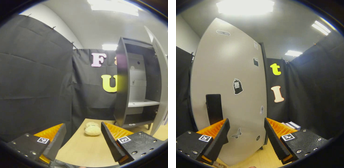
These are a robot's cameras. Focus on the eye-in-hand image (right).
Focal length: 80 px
Q1. How much further from the camera does point (227, 98) appear to be than point (200, 90)? No need to be exact. Answer in a sentence.
A1. The range offset of point (227, 98) beyond point (200, 90) is 58 millimeters.

Q2. How much further from the camera does point (295, 54) appear to be than point (222, 79)? No need to be exact. Answer in a sentence.
A2. The range offset of point (295, 54) beyond point (222, 79) is 2823 millimeters.

Q3. How much further from the camera does point (306, 74) appear to be than point (228, 55)? No need to be exact. Answer in a sentence.
A3. The range offset of point (306, 74) beyond point (228, 55) is 729 millimeters.

Q4. Say the depth of point (285, 128). No need to be exact. Answer in a sentence.
A4. In this image, the depth of point (285, 128) is roughly 95 millimeters.

